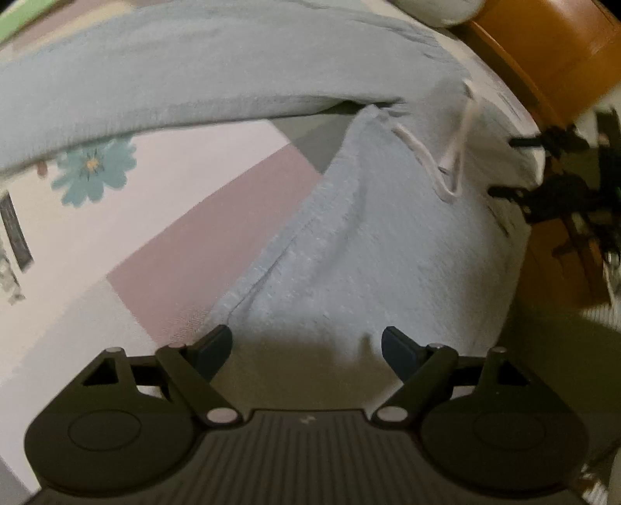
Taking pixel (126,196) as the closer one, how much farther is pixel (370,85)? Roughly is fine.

4 inches

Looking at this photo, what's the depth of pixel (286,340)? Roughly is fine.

7 inches

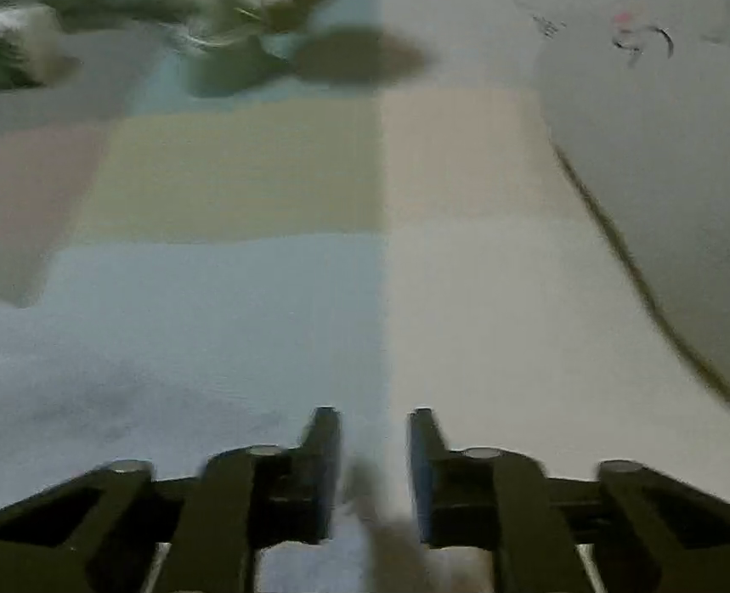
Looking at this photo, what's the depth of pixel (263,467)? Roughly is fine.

4 inches

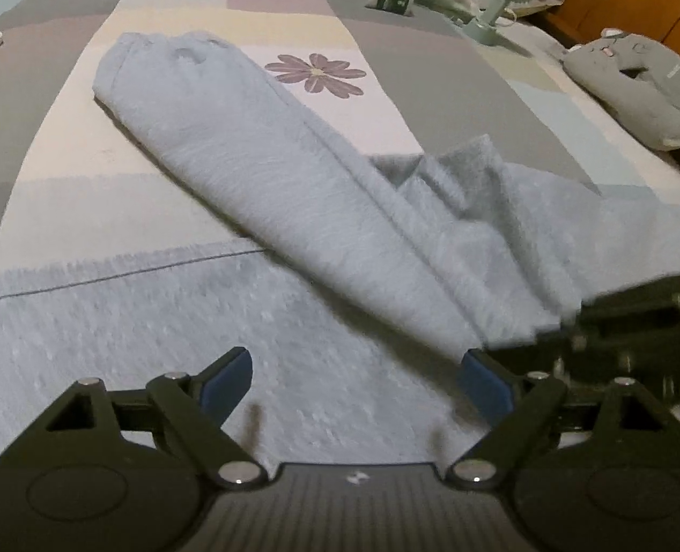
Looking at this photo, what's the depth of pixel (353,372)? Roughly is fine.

8 inches

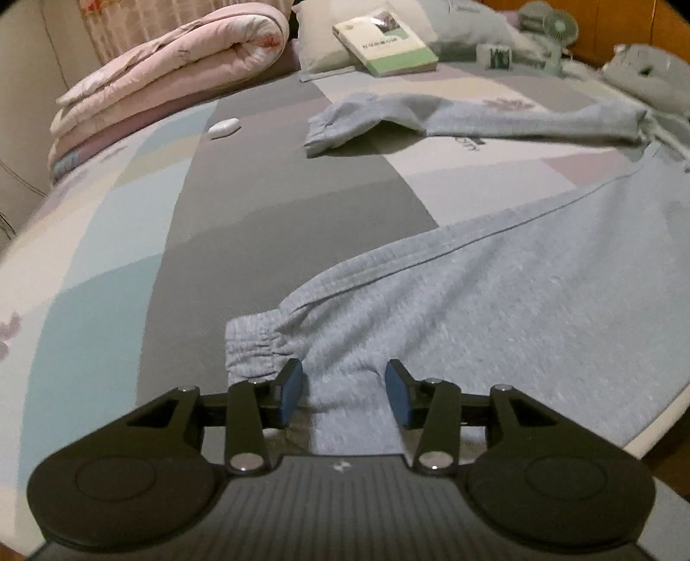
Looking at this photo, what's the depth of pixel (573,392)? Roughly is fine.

5 inches

